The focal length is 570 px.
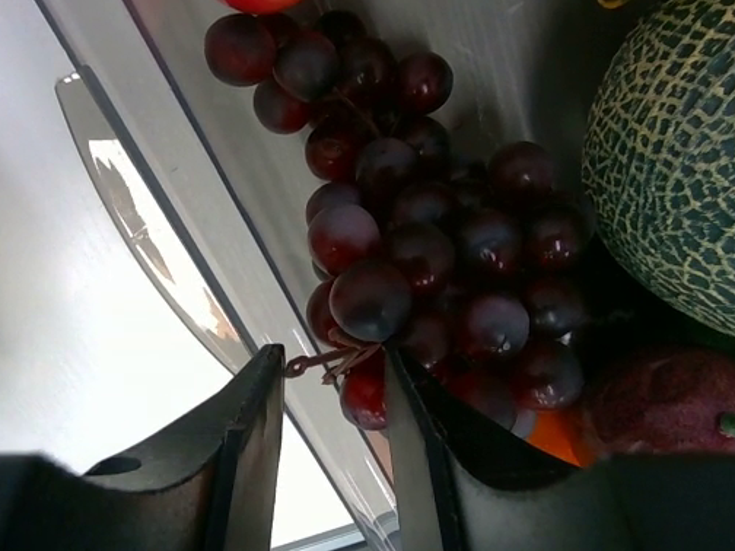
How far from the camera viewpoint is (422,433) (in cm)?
8.9

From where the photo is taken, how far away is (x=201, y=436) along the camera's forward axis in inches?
3.39

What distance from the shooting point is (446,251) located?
15.4 centimetres

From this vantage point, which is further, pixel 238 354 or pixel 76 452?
pixel 76 452

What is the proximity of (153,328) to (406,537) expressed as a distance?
18.0cm

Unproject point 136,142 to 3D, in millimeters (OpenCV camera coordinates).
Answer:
(-55, -32, 133)

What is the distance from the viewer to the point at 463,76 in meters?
0.220

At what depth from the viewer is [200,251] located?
14.6 centimetres

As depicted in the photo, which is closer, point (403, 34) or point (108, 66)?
point (108, 66)

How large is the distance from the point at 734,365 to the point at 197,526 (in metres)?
0.166

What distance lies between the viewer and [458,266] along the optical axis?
6.23 inches

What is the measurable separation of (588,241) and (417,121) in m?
0.067

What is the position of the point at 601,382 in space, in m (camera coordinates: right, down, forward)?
(0.075, 0.034, 0.185)

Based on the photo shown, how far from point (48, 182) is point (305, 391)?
140 mm

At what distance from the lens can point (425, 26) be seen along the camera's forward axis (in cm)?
21.2

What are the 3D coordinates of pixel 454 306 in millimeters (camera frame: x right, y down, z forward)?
(23, 9, 156)

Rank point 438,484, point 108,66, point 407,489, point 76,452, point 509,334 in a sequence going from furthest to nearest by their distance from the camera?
point 76,452
point 509,334
point 108,66
point 407,489
point 438,484

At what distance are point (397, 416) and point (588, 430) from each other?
9.1 cm

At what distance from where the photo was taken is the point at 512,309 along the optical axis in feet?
0.502

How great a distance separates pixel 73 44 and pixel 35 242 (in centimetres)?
13.4

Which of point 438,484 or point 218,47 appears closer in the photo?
point 438,484

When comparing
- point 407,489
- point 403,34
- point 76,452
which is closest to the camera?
point 407,489

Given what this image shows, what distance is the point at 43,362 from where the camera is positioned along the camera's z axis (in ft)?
0.825
